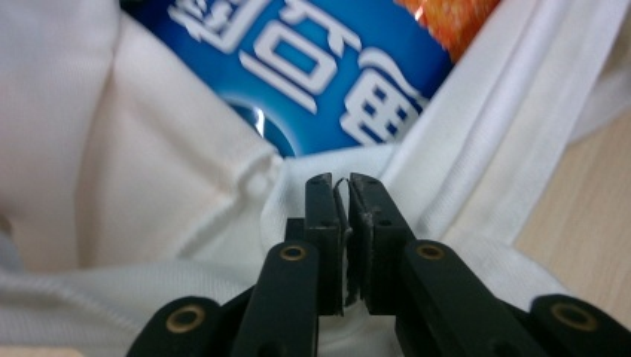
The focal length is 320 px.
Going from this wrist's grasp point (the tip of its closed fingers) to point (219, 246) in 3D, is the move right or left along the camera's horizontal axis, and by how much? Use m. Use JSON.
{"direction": "left", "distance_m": 0.041}

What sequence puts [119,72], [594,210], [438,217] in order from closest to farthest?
1. [438,217]
2. [119,72]
3. [594,210]

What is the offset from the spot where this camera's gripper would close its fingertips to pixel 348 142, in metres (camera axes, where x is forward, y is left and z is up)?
(0.014, -0.003, 0.022)

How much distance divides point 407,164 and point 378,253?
3.4 cm

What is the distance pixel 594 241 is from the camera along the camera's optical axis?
0.17 m

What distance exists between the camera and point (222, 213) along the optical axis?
103 mm

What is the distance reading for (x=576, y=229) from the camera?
17.5 centimetres

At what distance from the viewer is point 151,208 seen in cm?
10.6

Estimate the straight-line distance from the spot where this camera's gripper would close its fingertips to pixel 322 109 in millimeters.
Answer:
37

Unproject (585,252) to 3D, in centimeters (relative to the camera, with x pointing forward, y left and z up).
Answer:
(17.1, -14.4, -3.9)

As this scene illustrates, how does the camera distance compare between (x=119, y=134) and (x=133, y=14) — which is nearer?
(x=119, y=134)

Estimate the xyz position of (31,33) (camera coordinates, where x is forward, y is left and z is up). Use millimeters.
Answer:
(111, 98, 50)

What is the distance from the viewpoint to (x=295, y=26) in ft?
0.42

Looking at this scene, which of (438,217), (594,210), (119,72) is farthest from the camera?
(594,210)

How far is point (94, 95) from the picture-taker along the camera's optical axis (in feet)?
0.40

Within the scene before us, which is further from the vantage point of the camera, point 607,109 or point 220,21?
point 607,109

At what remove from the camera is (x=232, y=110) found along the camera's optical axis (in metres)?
0.13

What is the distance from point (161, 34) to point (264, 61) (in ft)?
0.16

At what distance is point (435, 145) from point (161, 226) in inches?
3.56

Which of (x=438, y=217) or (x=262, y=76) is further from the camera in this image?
(x=262, y=76)

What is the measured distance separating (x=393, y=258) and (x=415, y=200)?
2.8 centimetres

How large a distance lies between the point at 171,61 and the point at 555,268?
211 mm

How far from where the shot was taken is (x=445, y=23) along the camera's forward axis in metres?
0.13

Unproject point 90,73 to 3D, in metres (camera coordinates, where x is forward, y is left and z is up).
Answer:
(0.122, 0.086, 0.040)

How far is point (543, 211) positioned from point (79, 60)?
23.1 cm

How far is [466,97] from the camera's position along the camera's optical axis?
0.10 metres

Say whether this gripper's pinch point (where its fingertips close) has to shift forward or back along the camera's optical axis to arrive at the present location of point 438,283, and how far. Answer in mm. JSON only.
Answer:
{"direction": "back", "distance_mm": 54}
